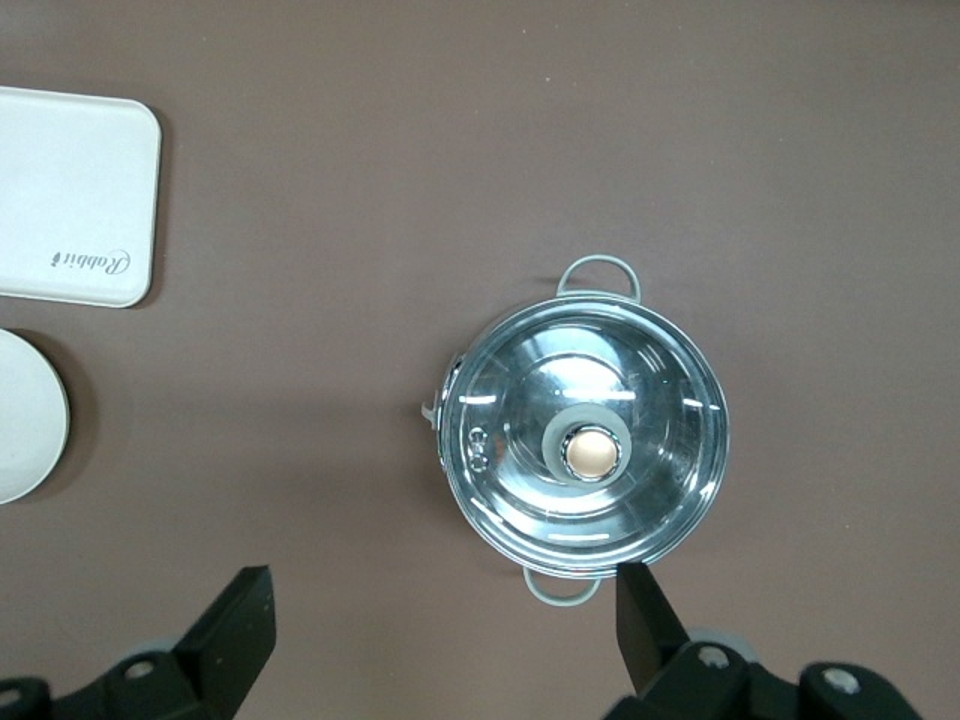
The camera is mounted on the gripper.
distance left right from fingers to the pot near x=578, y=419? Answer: It's 87 mm to the right.
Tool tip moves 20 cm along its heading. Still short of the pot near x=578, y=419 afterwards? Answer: Yes.
